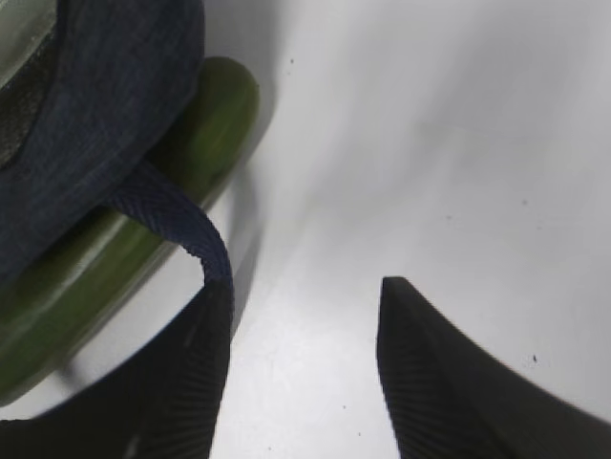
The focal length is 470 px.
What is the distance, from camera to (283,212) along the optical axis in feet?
0.65

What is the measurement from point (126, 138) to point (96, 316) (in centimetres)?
7.5

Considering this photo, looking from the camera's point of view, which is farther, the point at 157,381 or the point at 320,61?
the point at 320,61

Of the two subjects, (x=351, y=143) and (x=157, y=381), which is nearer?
(x=157, y=381)

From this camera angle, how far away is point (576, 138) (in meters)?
0.18

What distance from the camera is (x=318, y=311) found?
19.5 centimetres

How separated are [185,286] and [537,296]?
0.469 feet

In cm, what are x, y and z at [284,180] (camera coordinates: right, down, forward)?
(-1.0, -1.3, 19.7)

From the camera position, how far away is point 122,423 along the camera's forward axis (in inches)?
2.47

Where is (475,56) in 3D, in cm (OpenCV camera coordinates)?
(6.6, -6.1, 18.5)

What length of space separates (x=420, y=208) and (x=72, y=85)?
13.0cm

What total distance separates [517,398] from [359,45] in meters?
0.16

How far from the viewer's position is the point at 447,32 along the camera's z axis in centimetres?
18.7

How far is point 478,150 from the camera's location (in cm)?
18.5

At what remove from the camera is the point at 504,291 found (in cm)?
18.3

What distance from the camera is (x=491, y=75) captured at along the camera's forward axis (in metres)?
0.18

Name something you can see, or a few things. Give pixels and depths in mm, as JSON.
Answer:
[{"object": "cucumber", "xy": [200, 133], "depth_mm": 164}]

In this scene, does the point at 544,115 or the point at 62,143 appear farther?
the point at 544,115
